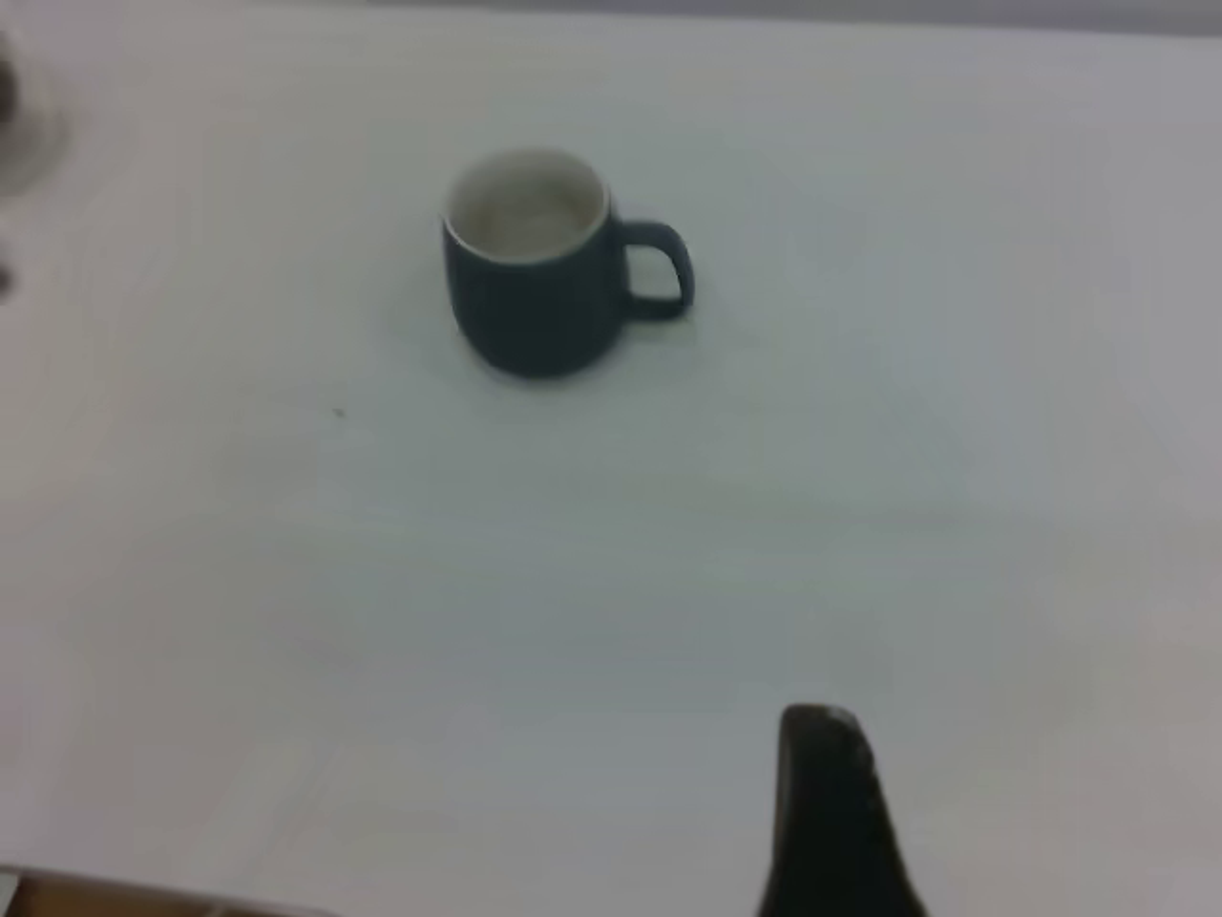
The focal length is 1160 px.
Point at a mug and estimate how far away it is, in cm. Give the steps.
Pixel: (537, 237)
Opposite edges: (502, 153), (606, 351)
Apparent size = sqrt((606 - 502)^2 + (351 - 153)^2) = 224 px
Actual size ≈ 10.8 cm
Depth = focal length * actual size / apparent size = 1160 * 10.8 / 224 = 55.9 cm
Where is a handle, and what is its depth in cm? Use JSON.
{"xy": [659, 237], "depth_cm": 55.5}
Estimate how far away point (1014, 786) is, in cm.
46.3
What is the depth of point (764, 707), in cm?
48.8
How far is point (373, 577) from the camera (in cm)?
53.6
